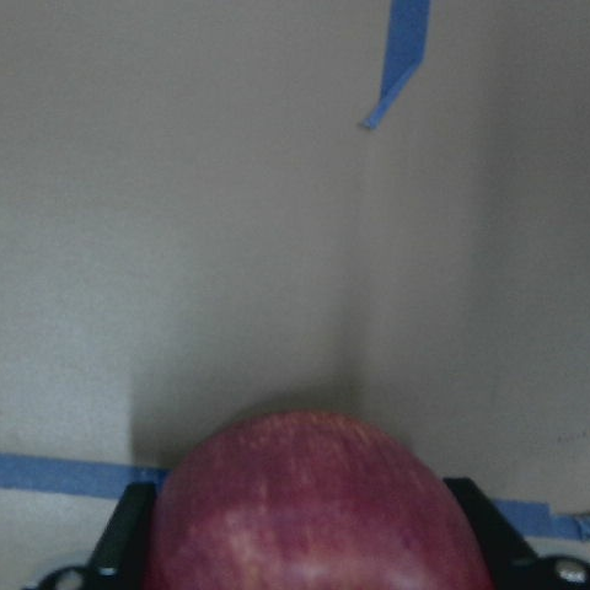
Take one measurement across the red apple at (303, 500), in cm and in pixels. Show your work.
True size ≈ 6.7 cm
Edge pixels: (157, 500), (455, 500)
Size in pixels = 455 − 157 = 298 px
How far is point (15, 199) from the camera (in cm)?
15.0
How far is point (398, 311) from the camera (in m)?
0.151
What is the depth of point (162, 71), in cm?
14.6
